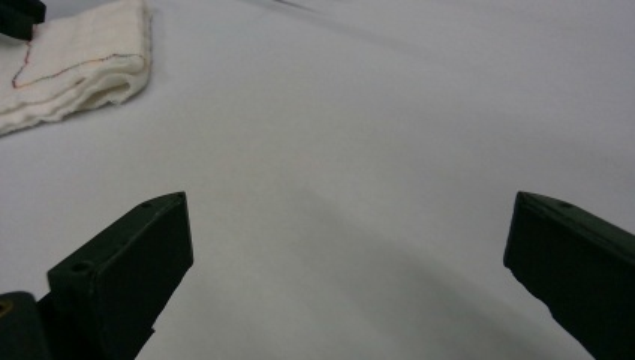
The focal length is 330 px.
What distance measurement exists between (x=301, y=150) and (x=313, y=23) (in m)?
0.13

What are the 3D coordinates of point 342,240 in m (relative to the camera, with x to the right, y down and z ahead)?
(0.012, 0.027, 0.148)

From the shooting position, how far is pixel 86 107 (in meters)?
0.24

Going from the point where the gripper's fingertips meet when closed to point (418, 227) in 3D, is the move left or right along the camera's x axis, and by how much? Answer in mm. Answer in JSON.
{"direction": "right", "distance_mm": 37}

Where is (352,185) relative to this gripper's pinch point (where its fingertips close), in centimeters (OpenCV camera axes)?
(0.9, -0.6, 5.1)

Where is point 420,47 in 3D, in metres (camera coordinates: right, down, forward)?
(0.068, -0.088, 0.213)

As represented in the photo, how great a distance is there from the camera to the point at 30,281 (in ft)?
0.54

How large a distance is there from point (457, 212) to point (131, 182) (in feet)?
0.59

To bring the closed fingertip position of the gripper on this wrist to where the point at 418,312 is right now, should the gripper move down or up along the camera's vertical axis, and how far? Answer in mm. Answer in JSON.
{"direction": "down", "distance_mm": 43}

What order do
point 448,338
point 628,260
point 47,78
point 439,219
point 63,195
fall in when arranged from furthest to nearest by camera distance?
point 47,78 > point 63,195 > point 439,219 > point 448,338 > point 628,260

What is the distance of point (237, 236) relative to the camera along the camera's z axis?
159mm

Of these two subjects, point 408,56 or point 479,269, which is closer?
point 479,269

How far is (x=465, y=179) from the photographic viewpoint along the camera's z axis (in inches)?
6.05

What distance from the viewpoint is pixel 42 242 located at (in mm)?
179

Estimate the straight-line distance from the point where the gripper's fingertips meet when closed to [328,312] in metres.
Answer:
0.05

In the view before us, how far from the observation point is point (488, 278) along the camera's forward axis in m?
0.13

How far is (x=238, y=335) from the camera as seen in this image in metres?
0.13

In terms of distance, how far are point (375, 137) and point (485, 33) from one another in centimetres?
11.0

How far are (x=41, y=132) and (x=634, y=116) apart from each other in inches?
14.35

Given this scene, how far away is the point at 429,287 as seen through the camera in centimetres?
13.0

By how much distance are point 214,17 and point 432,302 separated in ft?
0.93

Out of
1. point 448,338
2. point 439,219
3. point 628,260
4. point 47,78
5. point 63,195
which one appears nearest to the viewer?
point 628,260

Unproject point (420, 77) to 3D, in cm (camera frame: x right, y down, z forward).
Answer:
(6.3, -6.3, 19.7)

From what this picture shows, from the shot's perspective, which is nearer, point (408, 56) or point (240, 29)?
point (408, 56)

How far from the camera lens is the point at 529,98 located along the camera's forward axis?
173mm

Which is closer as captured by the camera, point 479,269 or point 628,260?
point 628,260

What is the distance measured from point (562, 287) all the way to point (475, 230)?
0.216ft
